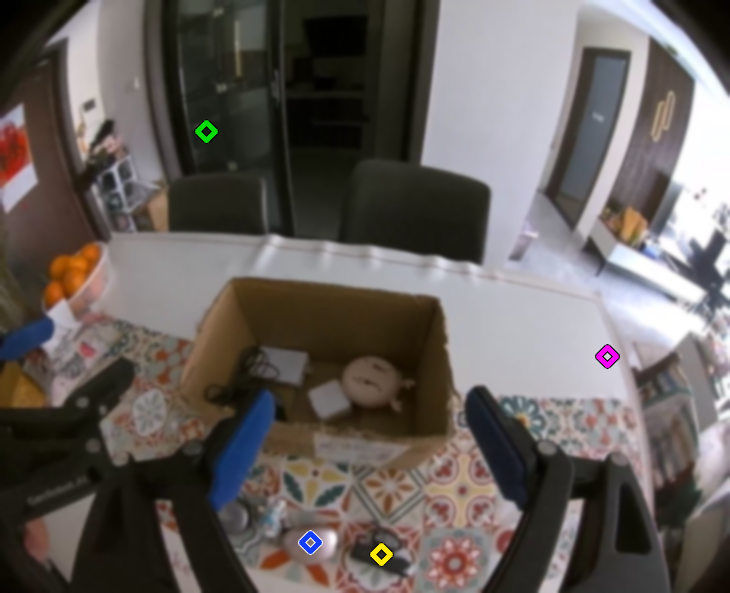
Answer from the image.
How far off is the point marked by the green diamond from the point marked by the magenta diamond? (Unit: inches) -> 81.6
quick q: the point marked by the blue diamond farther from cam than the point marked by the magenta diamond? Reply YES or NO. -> NO
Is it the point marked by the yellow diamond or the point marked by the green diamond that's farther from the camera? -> point marked by the green diamond
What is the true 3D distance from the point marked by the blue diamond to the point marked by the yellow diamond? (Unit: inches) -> 3.1
